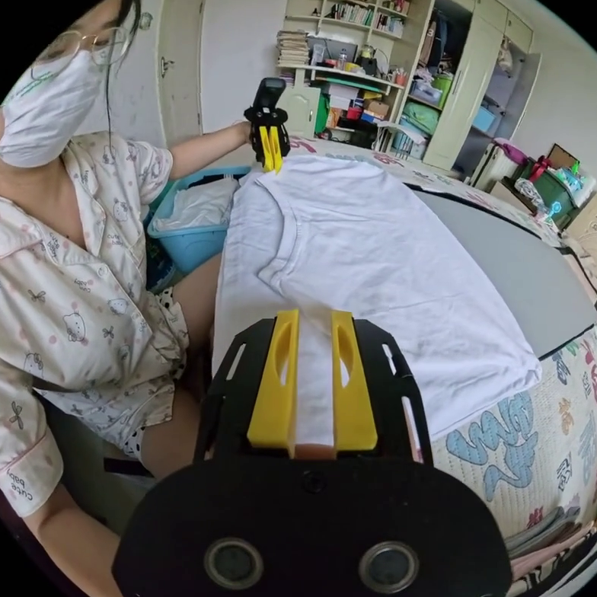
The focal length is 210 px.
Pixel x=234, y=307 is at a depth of 31 centimeters.
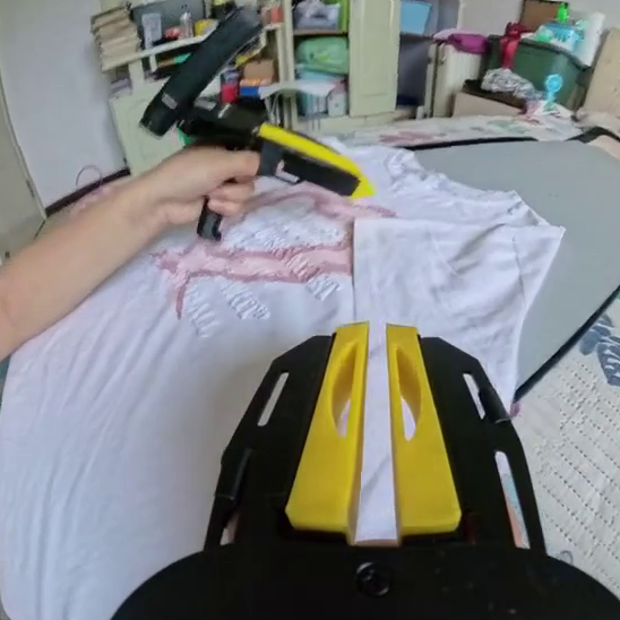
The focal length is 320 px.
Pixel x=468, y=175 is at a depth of 70 centimeters.
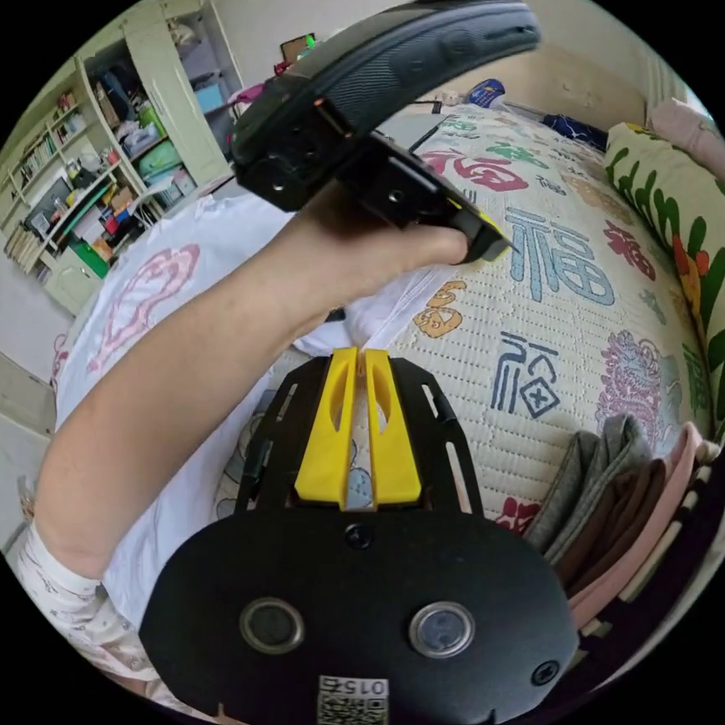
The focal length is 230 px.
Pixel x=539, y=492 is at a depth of 18 centimeters.
